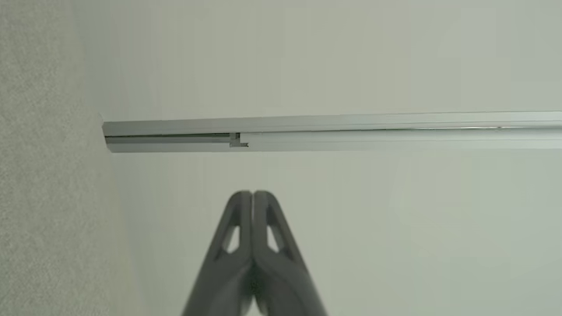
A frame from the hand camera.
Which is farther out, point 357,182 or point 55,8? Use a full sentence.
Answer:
Ranking point 357,182 and point 55,8 by depth, the farther comes out as point 357,182.
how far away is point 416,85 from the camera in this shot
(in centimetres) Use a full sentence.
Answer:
The camera sees point 416,85 at a depth of 67.4 centimetres.
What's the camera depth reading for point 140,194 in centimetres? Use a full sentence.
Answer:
The camera's distance to point 140,194 comes out to 75.1 centimetres.
